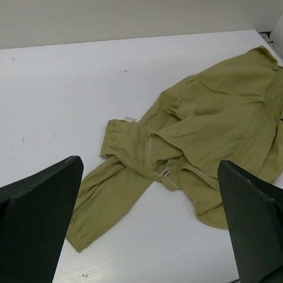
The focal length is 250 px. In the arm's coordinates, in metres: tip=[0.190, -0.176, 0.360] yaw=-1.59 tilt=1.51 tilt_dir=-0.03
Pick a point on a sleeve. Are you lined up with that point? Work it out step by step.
Sleeve: pixel (104, 197)
Where the gripper would land if lowered straight down: (122, 263)
Error right in the picture ≈ -0.043 m
Error up in the picture ≈ 0.111 m
Picture right, in the arm's axes = (cos(yaw), sin(yaw)) = (cos(-1.59), sin(-1.59)) = (-0.019, -1.000)
Picture up, in the arm's axes = (-sin(yaw), cos(yaw)) = (1.000, -0.019)
Move = error right × picture right + error up × picture up = -0.043 × (-0.019, -1.000) + 0.111 × (1.000, -0.019) = (0.112, 0.041) m
Goal = tip + move = (0.190, -0.176) + (0.112, 0.041) = (0.302, -0.135) m
Length of the move = √(0.112² + 0.041²) = 0.119 m
Lined up (within 0.02 m)? 0.119 ≥ 0.02, so no
